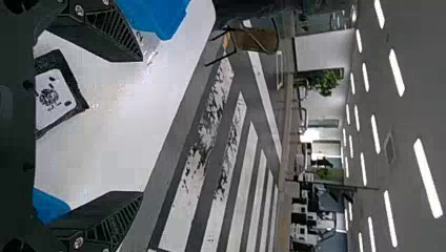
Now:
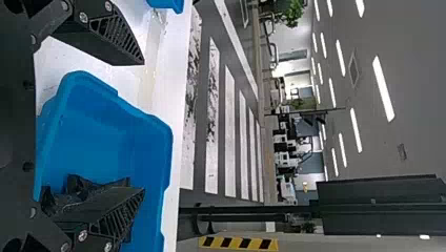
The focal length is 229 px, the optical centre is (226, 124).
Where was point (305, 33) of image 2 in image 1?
[339, 103]
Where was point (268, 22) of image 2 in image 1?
[302, 88]
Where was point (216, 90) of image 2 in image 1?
[235, 145]
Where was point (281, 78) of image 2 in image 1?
[308, 143]
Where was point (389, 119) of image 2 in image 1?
[435, 214]
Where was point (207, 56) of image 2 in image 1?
[233, 109]
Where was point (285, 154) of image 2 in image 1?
[303, 228]
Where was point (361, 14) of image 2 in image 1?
[401, 93]
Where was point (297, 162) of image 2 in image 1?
[316, 239]
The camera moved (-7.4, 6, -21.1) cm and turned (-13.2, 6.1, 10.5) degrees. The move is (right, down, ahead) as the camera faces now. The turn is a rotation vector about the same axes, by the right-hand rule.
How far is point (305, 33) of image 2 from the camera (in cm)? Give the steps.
In image 1: (339, 103)
Lens distortion: small
With the camera's turn undone = (339, 103) rotated by (13.2, -6.1, -10.5) degrees = (305, 31)
Shift in y = 31 - 33 = -2 px, too small to triangulate
Depth ≈ 966.6 cm
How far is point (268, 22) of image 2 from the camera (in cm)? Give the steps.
In image 1: (302, 88)
Lens distortion: small
With the camera's turn undone = (302, 88) rotated by (13.2, -6.1, -10.5) degrees = (267, 21)
Shift in x = 267 - 268 = -1 px, too small to triangulate
Depth ≈ 921.3 cm
